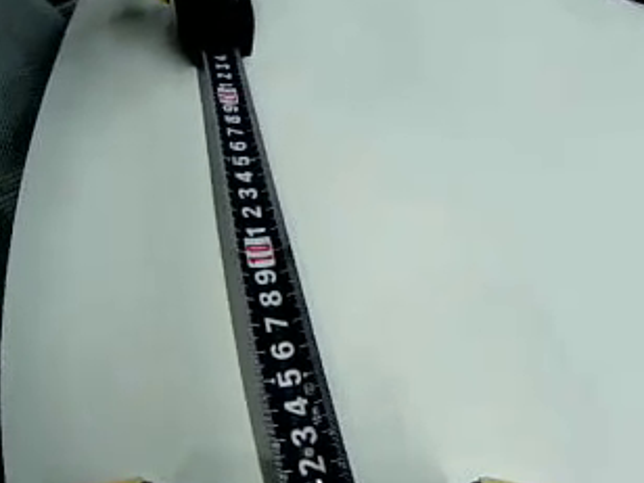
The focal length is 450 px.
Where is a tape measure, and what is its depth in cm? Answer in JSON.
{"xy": [295, 425], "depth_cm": 14.0}
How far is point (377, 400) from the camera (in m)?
0.15
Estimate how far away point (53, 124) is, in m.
0.23
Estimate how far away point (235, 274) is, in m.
0.17
